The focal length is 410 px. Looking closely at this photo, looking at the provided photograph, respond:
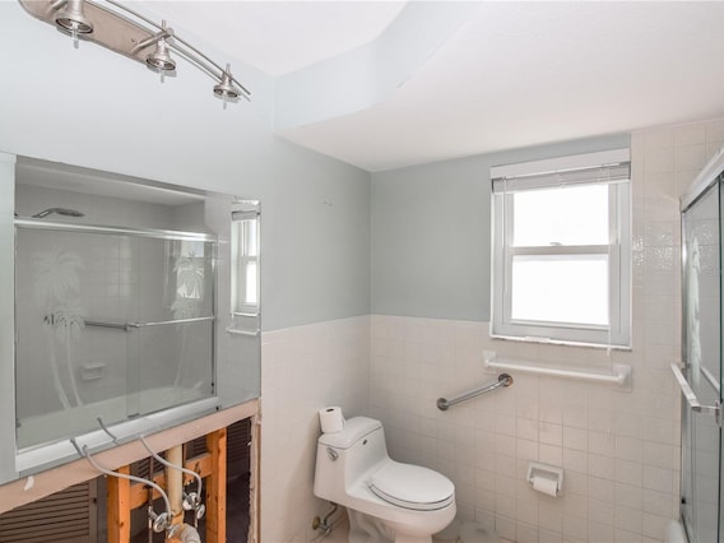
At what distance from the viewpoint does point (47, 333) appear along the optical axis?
1.19m

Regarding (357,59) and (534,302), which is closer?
(357,59)

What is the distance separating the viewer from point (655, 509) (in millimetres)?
1970

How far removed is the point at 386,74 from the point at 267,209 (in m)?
0.81

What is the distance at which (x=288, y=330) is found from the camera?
2092mm

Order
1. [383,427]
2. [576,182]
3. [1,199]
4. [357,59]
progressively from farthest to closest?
[383,427] → [576,182] → [357,59] → [1,199]

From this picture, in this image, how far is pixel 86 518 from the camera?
128 cm

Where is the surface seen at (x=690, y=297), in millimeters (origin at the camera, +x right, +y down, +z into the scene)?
(1381, 110, 1805)

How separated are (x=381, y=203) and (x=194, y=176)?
1370 millimetres

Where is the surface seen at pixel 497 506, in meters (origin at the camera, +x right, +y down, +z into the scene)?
(0.74, 1.29, 2.31)

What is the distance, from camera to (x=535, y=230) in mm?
2321

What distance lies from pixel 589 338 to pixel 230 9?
218 cm

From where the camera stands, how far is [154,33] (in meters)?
1.16

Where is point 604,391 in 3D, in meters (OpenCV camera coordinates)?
(1.18, 0.59, 2.06)

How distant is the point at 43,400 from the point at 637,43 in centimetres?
205

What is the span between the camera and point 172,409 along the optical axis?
1.53 metres

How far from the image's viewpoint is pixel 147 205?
1.45 metres

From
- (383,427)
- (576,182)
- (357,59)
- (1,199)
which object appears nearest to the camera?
(1,199)

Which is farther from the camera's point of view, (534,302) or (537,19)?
(534,302)

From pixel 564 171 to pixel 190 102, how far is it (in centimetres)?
182

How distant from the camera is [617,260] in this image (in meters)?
2.10

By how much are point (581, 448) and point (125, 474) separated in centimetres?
204

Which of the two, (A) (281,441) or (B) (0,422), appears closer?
(B) (0,422)
